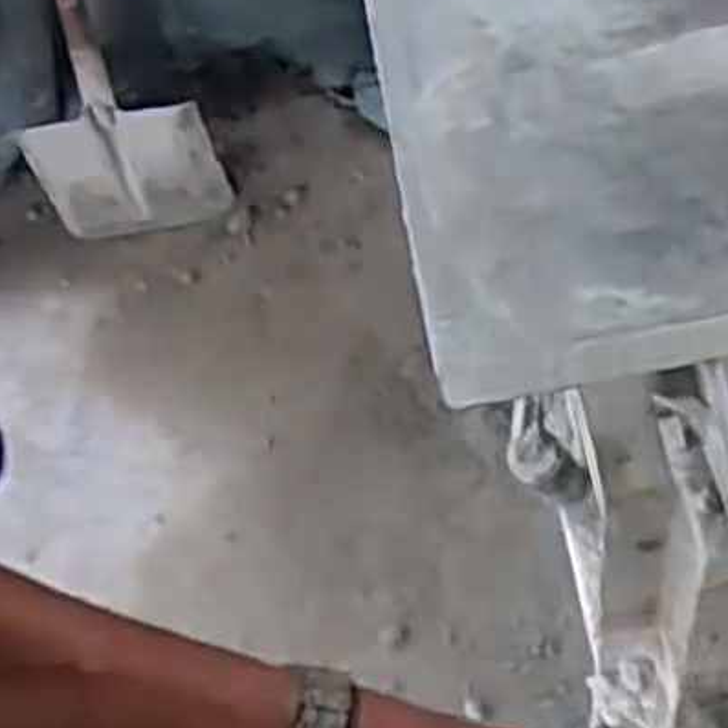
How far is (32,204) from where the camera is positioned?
6.397 feet

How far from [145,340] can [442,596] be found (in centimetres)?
54.0

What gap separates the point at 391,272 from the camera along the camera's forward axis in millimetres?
1779

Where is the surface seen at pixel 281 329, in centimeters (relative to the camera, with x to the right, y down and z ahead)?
(-10.9, -4.9, 179.8)

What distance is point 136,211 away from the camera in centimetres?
185.0

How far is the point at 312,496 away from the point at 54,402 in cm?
37.5

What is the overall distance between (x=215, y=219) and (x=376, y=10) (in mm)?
1043

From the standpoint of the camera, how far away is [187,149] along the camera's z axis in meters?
1.770

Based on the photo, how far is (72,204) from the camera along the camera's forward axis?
72.94 inches

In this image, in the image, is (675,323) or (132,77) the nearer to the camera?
(675,323)

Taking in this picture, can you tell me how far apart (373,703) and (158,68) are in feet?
5.214

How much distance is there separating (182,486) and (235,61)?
64.4cm

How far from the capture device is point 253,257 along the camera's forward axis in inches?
72.82

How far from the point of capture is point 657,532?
100.2 centimetres

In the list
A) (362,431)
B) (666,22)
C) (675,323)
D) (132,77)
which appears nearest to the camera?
(675,323)

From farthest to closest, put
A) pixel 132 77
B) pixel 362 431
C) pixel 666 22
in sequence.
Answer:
1. pixel 132 77
2. pixel 362 431
3. pixel 666 22

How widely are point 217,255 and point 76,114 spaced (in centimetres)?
27.2

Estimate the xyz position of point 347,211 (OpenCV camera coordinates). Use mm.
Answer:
(-22, -213, 1852)

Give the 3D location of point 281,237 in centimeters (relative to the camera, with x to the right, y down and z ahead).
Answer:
(-11.3, -17.7, 185.1)

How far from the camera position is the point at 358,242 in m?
1.811

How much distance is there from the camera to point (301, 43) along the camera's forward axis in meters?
1.894

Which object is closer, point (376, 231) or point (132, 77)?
point (376, 231)
